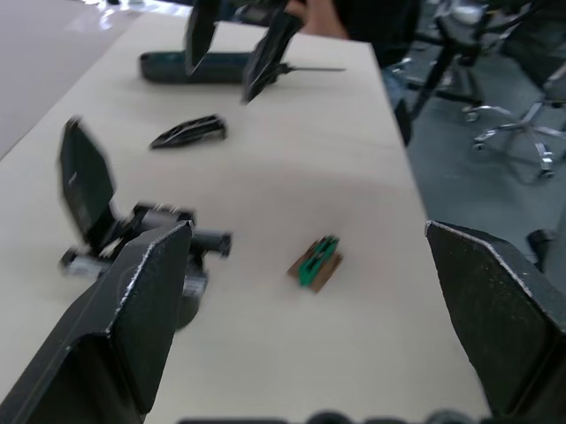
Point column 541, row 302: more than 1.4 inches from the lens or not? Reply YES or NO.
YES.
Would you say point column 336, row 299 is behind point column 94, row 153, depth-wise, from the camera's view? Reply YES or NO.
YES.
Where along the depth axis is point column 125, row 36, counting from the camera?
Approximately 20.9 inches.
